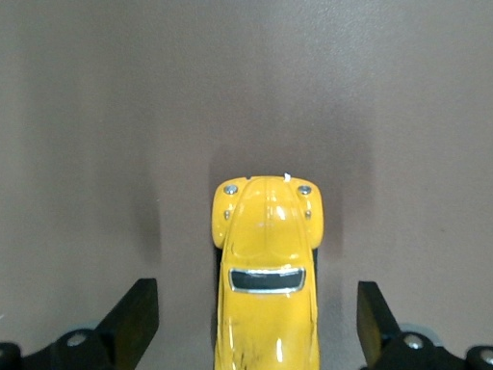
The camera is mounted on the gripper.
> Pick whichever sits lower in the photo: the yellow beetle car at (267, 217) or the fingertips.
the fingertips
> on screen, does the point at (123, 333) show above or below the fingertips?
below
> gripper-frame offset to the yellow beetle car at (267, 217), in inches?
0.1 inches right, 1.5 inches up and 0.8 inches back
